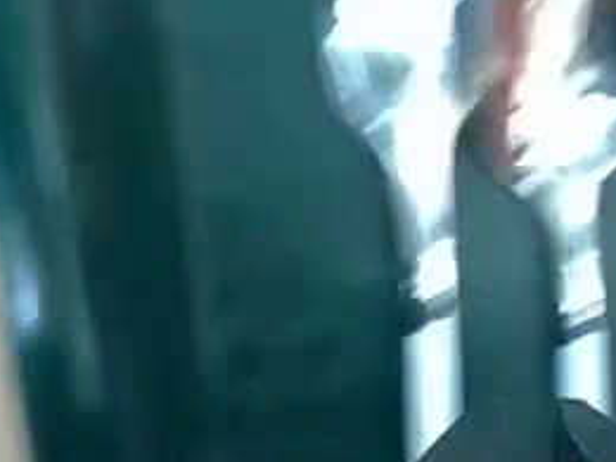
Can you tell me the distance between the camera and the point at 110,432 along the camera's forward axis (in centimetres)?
13.7

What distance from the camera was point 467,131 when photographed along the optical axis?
5.15 inches

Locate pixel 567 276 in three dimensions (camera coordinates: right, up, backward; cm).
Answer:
(4.6, -0.8, -13.1)

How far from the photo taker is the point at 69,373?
0.451 feet

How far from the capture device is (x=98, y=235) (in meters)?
0.137

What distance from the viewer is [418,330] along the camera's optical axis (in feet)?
0.435

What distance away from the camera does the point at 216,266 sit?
136 millimetres

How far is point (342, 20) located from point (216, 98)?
25mm

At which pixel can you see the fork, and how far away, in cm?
[387, 77], 13.2 cm

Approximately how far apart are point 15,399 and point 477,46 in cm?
9.8

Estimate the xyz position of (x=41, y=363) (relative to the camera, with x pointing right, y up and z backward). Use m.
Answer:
(-0.044, -0.023, -0.138)

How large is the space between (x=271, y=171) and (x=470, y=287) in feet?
0.129

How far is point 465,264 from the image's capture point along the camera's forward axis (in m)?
0.132

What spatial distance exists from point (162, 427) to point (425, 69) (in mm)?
76

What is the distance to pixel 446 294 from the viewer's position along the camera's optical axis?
13.2 centimetres
